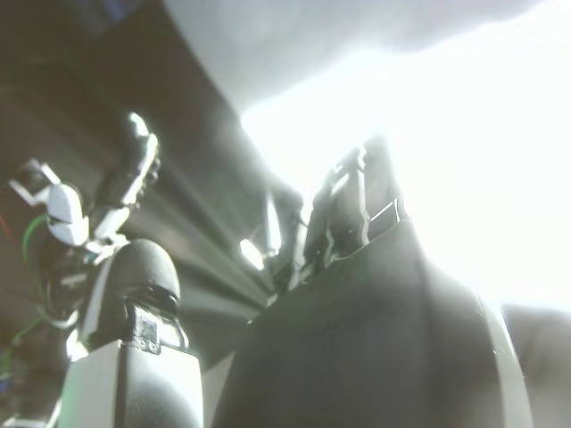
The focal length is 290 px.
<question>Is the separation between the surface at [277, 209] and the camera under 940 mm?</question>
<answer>yes</answer>
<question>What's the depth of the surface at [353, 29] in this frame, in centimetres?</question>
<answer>29.5 cm</answer>
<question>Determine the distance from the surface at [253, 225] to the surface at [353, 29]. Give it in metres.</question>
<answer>0.493 m</answer>
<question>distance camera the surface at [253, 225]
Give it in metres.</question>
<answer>0.713 m</answer>
